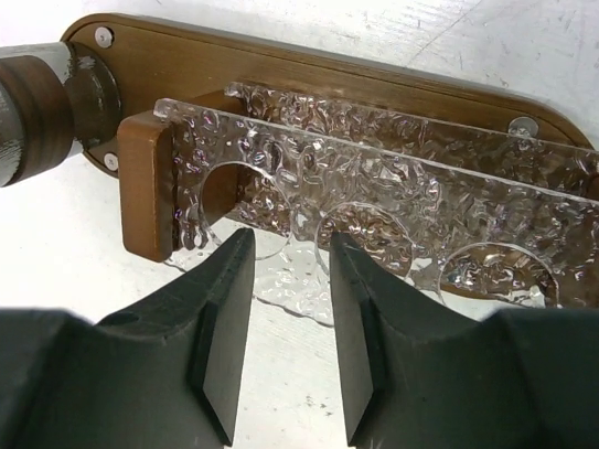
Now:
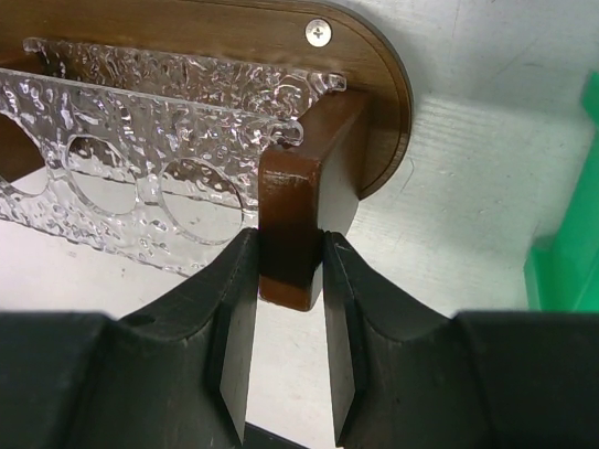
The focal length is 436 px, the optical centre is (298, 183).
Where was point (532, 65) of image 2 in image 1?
out of view
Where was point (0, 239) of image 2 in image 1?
[67, 277]
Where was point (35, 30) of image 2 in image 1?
[196, 85]
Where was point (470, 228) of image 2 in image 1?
out of view
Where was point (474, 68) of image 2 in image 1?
out of view
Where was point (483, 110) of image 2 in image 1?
out of view
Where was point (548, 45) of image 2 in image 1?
out of view
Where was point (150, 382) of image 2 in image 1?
on the gripper
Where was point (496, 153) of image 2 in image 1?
out of view
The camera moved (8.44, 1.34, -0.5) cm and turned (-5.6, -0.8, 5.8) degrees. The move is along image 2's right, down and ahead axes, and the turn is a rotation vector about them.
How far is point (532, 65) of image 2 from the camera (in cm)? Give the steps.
In image 1: out of view, so can't triangulate
Depth ≈ 18.4 cm
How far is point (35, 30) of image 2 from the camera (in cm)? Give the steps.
In image 1: (196, 85)
Lens distortion: small
With the camera's turn undone = (196, 85) rotated by (5.6, 0.8, -5.8) degrees = (188, 50)
Disparity in x = 188 - 35 = 153 px
Pixels from centre = 188 - 298 = -110 px
Depth = (focal length * move right - pixels from centre * move ahead) / disparity = (436 * 8.44 - (-110) * (-0.5)) / 153 = (3679.84 - 55) / 153 = 3624.84 / 153 = 23.7 cm
